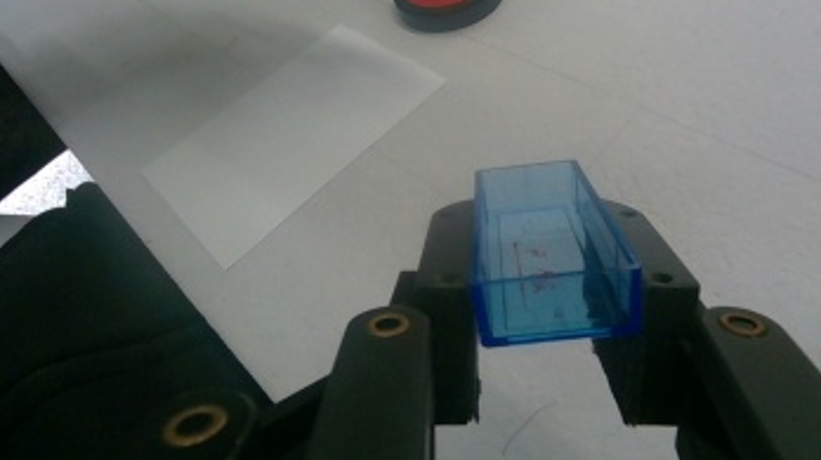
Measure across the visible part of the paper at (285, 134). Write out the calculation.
Physical size ≈ 14.4 cm
Endpoints: (185, 219), (385, 50)
Apparent size = √((385 - 185)² + (219 - 50)²) = 262 px
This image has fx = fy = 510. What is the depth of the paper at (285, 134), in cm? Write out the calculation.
Distance from the camera = focal length × physical size / apparent size = 510 × 14.4 / 262 = 28.0 cm
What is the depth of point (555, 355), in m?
0.184
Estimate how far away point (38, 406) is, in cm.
20.6
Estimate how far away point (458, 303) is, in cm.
7.7
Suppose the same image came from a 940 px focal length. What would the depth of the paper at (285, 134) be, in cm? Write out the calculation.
Distance from the camera = focal length × physical size / apparent size = 940 × 14.4 / 262 = 51.7 cm
